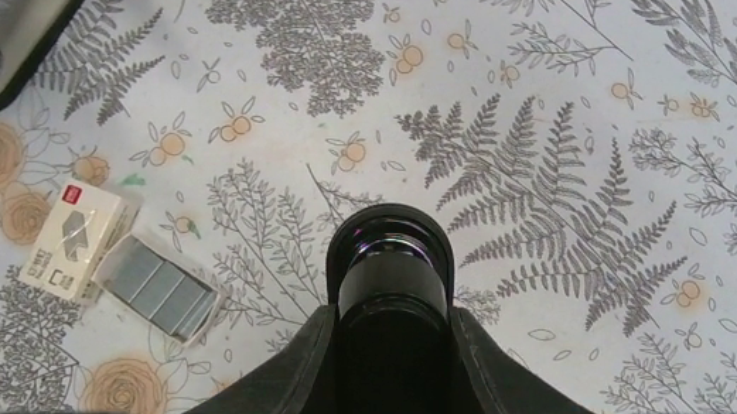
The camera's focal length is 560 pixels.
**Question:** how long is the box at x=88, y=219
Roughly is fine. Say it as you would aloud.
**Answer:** Two inches

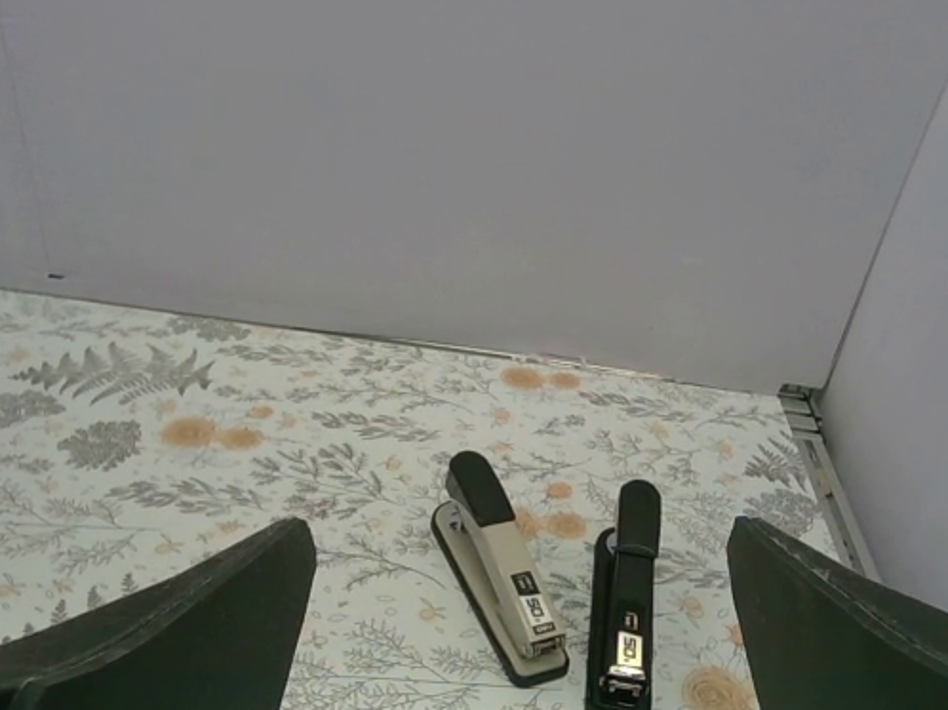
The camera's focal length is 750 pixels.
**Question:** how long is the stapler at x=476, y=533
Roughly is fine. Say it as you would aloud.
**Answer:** Six inches

